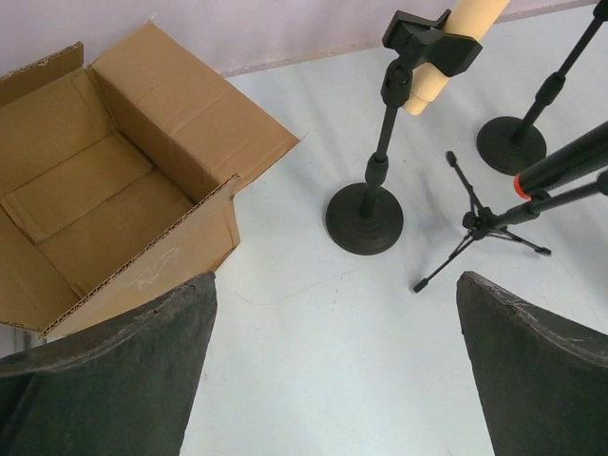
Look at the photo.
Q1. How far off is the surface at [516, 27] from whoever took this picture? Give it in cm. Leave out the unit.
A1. 76

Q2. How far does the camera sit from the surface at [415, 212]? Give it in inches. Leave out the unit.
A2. 23

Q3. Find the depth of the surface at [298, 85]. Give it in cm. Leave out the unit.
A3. 70

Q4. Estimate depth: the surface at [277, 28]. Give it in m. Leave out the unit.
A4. 0.68

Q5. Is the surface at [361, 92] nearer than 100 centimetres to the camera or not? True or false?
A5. true

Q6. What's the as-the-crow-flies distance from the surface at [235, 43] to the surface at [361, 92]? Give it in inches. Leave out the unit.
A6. 9

